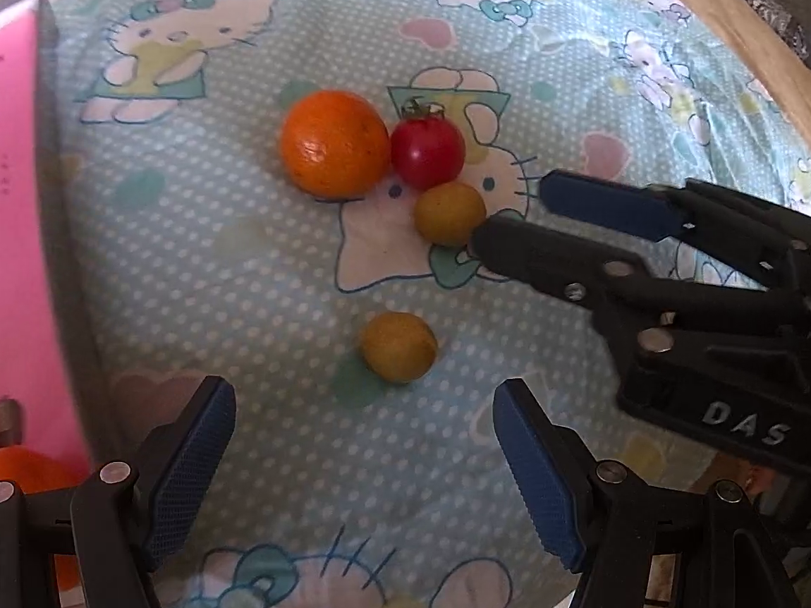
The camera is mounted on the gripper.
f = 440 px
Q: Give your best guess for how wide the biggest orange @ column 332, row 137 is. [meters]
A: Approximately 0.039 m.
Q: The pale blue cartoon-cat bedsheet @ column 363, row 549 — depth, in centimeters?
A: Its depth is about 11.4 cm.
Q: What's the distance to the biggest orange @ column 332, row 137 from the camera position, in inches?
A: Looks like 5.6 in.
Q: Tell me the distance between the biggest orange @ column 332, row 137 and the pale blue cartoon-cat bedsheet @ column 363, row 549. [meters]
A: Straight line: 0.134 m.
